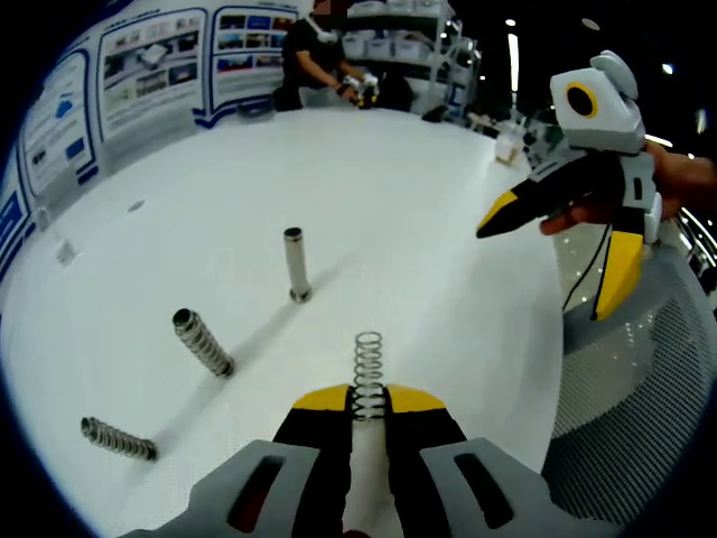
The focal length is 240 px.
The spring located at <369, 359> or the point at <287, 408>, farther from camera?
Ranking the spring located at <369, 359> and the point at <287, 408> by depth, the farther comes out as the spring located at <369, 359>.
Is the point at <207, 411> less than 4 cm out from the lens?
no
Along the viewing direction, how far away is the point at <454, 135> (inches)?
Along the camera's viewing axis, the point at <454, 135> is 33.2 in out.
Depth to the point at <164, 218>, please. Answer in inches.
Seen from the camera, the point at <164, 218> lies at a depth of 9.2 in.
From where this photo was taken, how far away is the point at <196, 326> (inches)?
Relative to the camera, the point at <196, 326> sits at a depth of 3.5 in.
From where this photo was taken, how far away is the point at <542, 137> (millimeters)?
Relative to the camera, the point at <542, 137> sits at a depth of 3725 mm.
